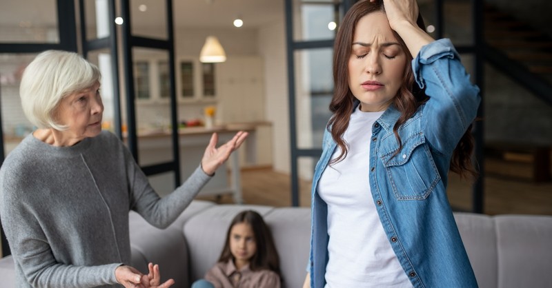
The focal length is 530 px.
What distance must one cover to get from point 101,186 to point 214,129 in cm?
484

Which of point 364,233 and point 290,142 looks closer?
point 364,233

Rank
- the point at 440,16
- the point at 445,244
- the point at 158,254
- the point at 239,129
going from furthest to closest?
the point at 239,129 → the point at 440,16 → the point at 158,254 → the point at 445,244

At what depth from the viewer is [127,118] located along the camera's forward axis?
2.98m

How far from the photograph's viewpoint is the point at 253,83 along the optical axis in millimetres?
9719

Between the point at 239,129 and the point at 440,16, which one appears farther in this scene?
the point at 239,129

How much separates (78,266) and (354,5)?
3.15 feet

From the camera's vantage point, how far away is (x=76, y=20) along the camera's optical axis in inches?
115

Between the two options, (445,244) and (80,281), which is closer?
(445,244)

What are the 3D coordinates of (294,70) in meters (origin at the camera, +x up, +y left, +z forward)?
(0.49, -0.12, 3.53)

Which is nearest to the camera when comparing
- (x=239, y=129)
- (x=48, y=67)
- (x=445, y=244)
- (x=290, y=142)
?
(x=445, y=244)

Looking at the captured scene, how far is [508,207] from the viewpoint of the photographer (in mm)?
5668

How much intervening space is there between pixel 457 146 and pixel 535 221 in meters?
1.33

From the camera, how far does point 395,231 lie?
1.08 m

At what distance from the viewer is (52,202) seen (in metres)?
1.40

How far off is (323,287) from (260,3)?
6302mm

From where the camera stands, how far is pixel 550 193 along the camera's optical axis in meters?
6.31

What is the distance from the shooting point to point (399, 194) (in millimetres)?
1084

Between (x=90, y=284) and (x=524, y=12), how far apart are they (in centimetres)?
789

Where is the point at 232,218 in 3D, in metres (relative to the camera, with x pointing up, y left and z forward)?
(-0.37, 0.22, 2.64)

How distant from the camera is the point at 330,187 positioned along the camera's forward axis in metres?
1.20

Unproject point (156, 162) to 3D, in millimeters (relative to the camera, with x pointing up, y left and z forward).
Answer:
(-116, 762, 3344)

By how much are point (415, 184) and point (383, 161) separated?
3.1 inches
